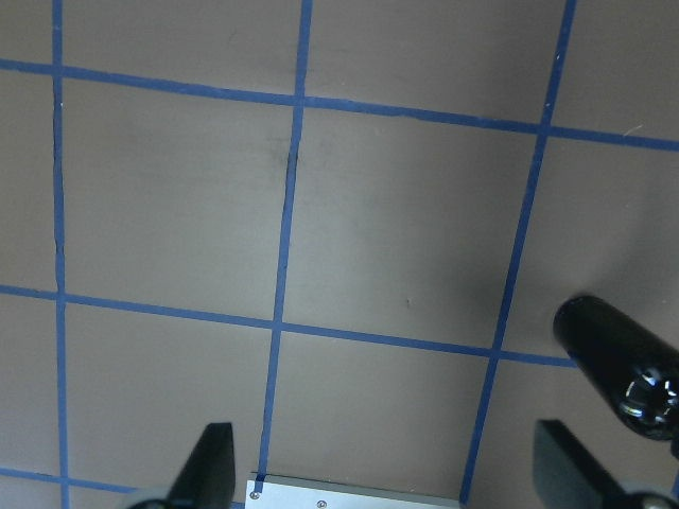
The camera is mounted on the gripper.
The camera is separated from the point at [380, 33] by 46.4 cm.
In this image, the depth of the point at [295, 463] is roughly 57.9 cm.
The point at [75, 167] sits 50.6 cm from the camera.
Measured from the camera, the point at [327, 357] is 54.5 cm away.
The distance between the lens and the point at [491, 490] is 57.6 cm.
The point at [342, 449] appears at a camera distance of 57.1 cm.
